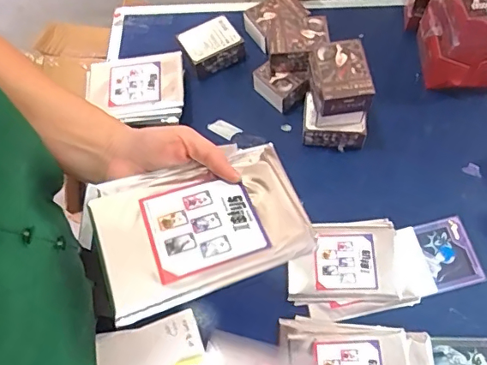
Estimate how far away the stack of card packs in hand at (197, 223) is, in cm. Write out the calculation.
Opposite edges: (94, 302), (309, 218)
Actual span ≈ 17.9 cm
Span in pixels = sqrt((309 - 94)^2 + (302 - 218)^2) = 231 px
Focal length ≈ 480 px
Distance = focal length * actual span / span in pixels = 480 * 17.9 / 231 = 37.2 cm
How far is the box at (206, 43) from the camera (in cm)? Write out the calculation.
Opposite edges: (187, 58), (239, 34)
Actual span ≈ 9.8 cm
Span in pixels = sqrt((239 - 187)^2 + (58 - 34)^2) = 57 px
Distance = focal length * actual span / span in pixels = 480 * 9.8 / 57 = 82.5 cm
